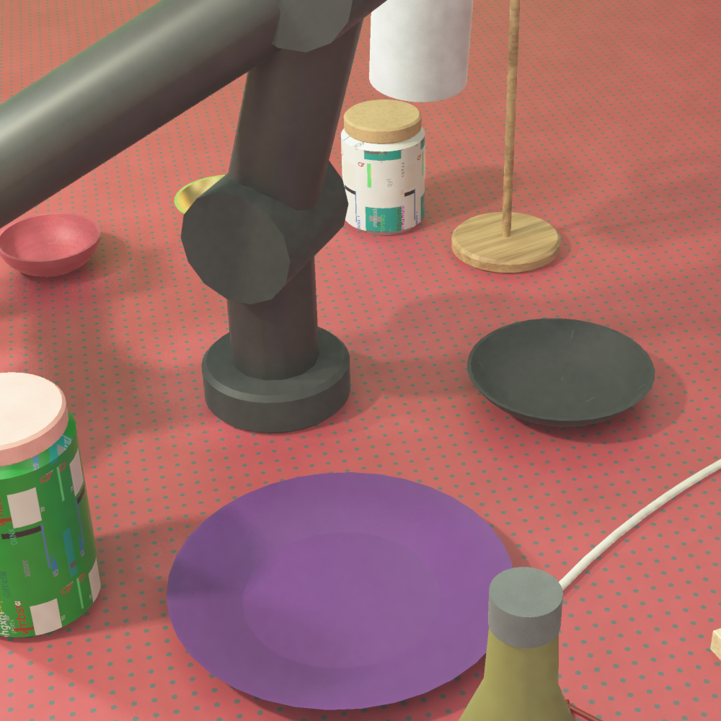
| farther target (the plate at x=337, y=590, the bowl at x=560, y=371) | the bowl |
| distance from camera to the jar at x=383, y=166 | 50.2 inches |
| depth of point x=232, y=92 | 63.9 inches |
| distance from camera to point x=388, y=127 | 49.7 inches |
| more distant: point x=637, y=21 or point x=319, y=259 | point x=637, y=21 |
